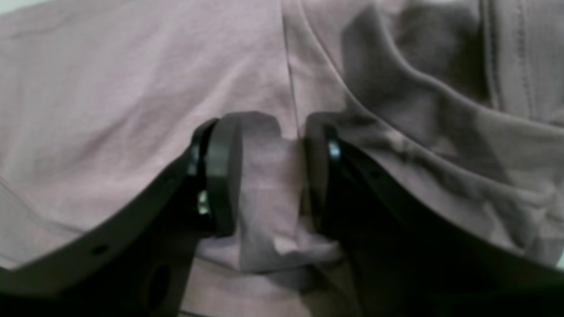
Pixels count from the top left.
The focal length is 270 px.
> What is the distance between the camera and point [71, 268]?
4.8 cm
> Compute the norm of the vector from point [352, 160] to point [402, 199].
2.0 cm
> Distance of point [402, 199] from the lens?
7.0 cm
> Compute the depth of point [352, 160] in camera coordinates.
8.5 cm
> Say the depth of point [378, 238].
7.2 cm
